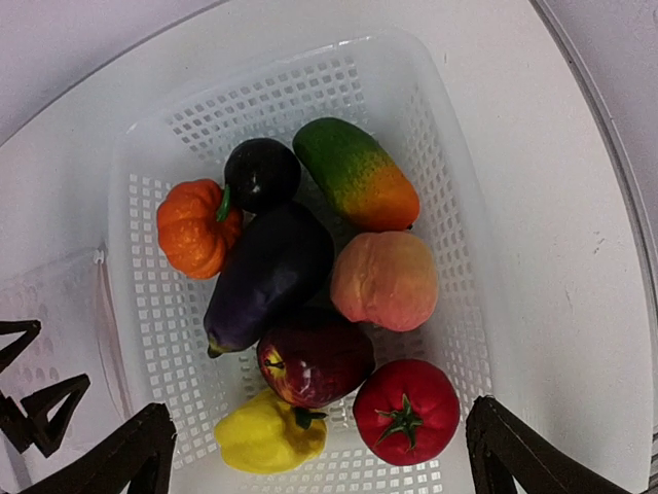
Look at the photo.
- In the camera image, is it false that the peach isn't on the purple eggplant's right?
= yes
- Dragging the orange pumpkin to the left in the image: toward the centre or away from the centre?
= away from the centre
- Which direction, right or left, in the image should the green-orange mango be carried to place it onto the orange pumpkin?
= left
- Looking at this photo, which side of the yellow pepper at column 269, row 432 holds the peach, left or right?
= right
